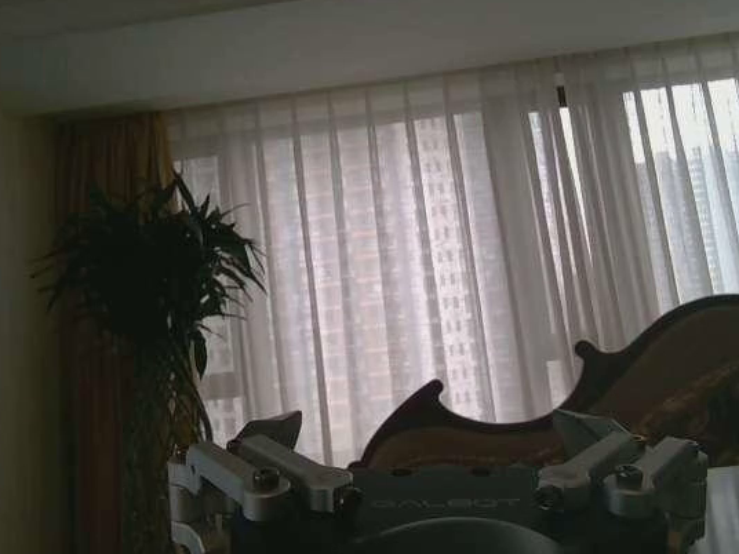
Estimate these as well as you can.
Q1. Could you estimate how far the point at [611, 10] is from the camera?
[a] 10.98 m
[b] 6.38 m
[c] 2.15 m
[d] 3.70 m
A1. [c]

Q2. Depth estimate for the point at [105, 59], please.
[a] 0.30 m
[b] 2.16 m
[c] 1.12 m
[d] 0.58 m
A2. [b]

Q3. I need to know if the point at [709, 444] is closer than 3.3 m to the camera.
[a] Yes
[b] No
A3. [a]

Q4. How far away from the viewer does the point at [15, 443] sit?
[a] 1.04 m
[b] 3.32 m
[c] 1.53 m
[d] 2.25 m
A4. [d]

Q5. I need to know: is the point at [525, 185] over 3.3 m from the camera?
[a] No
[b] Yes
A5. [a]

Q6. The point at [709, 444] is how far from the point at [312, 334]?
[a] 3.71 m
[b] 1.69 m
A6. [b]

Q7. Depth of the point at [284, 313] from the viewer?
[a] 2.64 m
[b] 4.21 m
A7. [a]

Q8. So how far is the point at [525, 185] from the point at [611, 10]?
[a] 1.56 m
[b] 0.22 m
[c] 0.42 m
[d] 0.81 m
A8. [d]

